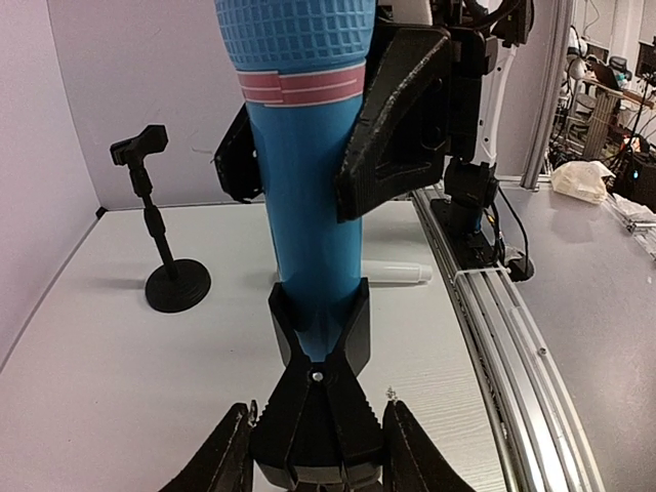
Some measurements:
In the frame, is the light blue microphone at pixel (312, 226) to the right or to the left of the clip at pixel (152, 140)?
right
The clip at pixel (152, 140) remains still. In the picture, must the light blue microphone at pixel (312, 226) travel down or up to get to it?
up
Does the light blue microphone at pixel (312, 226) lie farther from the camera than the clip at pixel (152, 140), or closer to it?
closer
